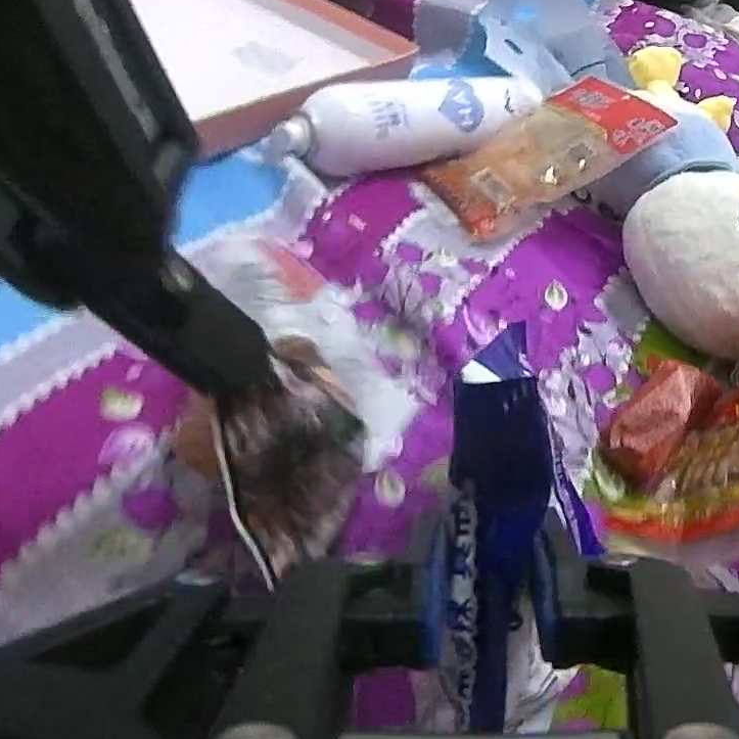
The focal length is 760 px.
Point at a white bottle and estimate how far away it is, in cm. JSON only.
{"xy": [348, 129], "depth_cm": 44.6}
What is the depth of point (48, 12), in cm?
8.9
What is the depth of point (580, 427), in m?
0.381
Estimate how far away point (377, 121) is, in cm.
45.6
